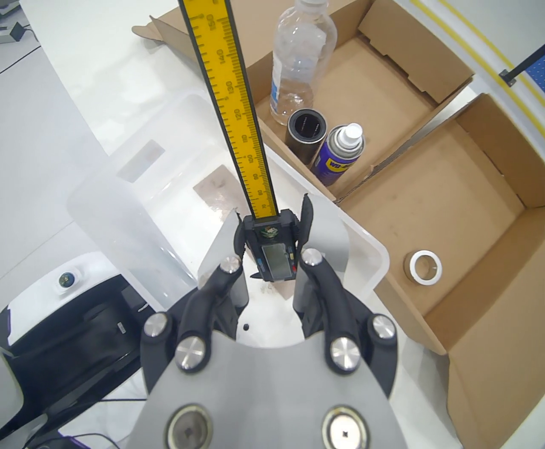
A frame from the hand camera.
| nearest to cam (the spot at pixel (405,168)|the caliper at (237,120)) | caliper at (237,120) |
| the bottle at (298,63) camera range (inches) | 8 |
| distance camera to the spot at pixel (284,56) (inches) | 8 |
